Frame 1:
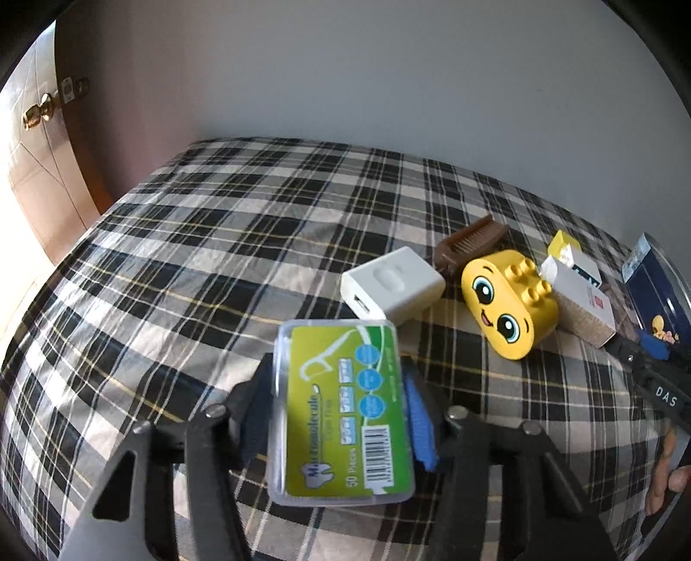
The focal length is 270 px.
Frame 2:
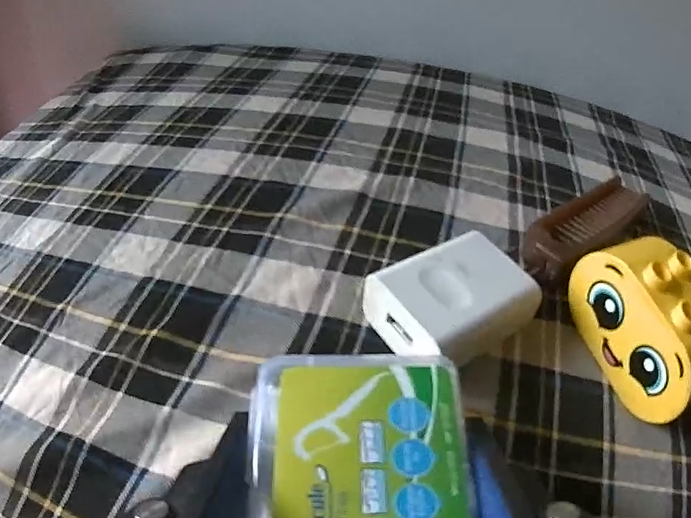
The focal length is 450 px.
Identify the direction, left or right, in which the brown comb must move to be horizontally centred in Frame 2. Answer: Left
